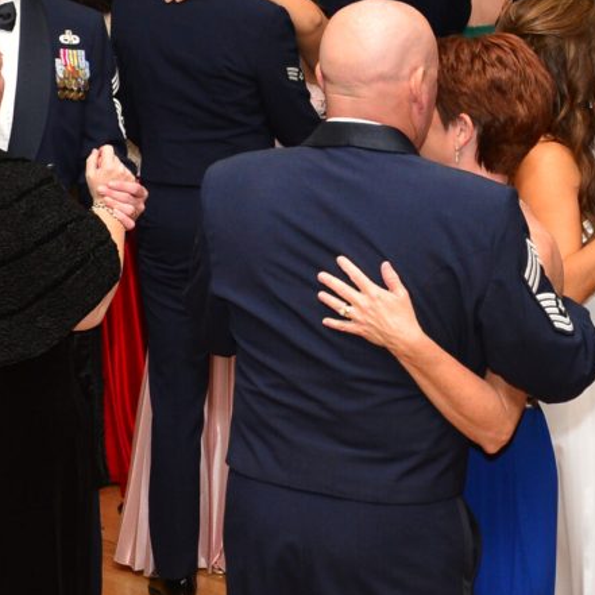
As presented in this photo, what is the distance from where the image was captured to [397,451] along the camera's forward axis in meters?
2.72

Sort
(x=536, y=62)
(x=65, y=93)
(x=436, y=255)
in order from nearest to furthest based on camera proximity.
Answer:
(x=436, y=255), (x=536, y=62), (x=65, y=93)

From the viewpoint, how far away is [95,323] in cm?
361

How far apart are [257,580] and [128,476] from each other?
9.49 feet

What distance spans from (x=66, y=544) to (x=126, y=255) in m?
2.18

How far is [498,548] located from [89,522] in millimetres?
1031

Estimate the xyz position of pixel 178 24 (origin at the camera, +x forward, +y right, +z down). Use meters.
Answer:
(4.93, -0.28, -0.65)

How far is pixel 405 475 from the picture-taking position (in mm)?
2728

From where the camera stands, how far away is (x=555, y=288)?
9.73ft

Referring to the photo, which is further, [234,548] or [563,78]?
[563,78]

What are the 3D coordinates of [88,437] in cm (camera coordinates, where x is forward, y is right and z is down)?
(378, -38, 26)

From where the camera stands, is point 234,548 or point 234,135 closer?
point 234,548

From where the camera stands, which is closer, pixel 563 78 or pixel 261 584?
pixel 261 584

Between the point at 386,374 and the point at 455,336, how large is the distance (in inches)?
4.3

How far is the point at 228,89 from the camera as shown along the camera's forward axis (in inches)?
195

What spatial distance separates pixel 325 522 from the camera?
2728mm

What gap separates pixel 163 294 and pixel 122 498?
3.54 ft

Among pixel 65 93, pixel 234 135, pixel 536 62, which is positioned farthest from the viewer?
pixel 234 135

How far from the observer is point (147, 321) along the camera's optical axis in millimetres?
5167

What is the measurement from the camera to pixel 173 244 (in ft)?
16.5

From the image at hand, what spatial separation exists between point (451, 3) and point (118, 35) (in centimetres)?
174

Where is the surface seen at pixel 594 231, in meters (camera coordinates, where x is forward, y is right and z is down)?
(3.61, 0.52, -0.12)

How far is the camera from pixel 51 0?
410 centimetres
